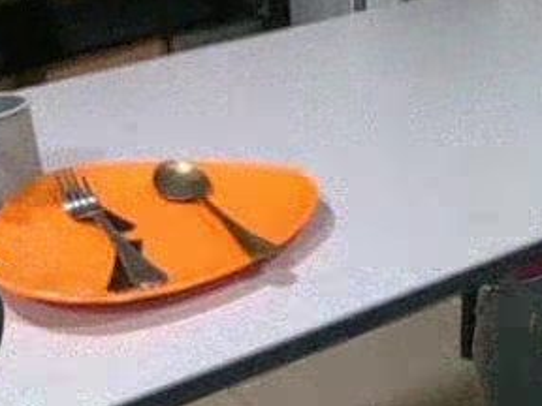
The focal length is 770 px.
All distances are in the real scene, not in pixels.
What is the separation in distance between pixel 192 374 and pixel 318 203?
0.197 metres

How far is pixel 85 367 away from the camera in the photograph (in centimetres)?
36.7

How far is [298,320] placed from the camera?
0.397 metres

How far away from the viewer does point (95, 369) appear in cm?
36.5

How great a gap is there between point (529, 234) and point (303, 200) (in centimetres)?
13.4

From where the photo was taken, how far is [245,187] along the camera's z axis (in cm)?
53.8

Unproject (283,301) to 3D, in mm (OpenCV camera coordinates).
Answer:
(6, 53, 413)

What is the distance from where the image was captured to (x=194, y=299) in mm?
419

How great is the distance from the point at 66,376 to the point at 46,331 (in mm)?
46

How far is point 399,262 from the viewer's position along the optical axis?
0.445m

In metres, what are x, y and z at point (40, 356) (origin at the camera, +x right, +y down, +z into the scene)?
(-0.116, 0.078, 0.377)

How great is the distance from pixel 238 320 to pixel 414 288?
9.6 cm

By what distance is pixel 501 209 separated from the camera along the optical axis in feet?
1.630

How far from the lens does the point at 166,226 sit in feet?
1.638

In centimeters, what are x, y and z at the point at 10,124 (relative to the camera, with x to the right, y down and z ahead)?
(-18.2, -5.4, 52.7)

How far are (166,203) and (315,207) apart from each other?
10.2 centimetres

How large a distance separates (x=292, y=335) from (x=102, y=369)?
95mm

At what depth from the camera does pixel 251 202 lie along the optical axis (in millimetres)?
517
